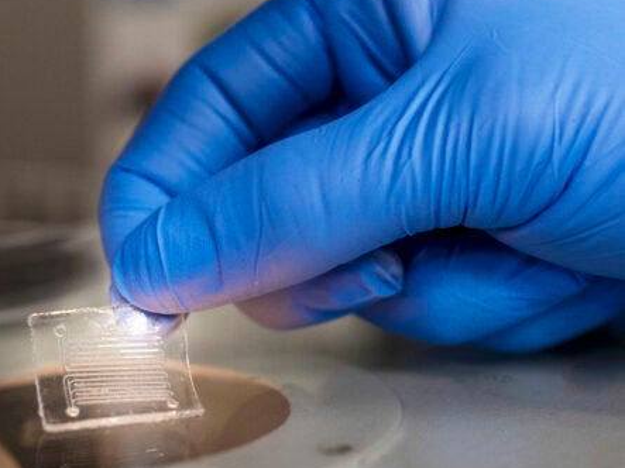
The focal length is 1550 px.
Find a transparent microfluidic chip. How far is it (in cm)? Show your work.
Location: (110, 368)
Edges: (35, 358), (192, 379)
Span in pixels = sqrt((192 - 35)^2 + (379 - 358)^2) = 158 px
Real span: about 2.8 cm
Depth = focal length * real span / span in pixels = 1550 * 2.8 / 158 = 27.5 cm
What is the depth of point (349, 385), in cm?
27.8
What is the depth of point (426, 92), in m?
0.273
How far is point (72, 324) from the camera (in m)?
0.276
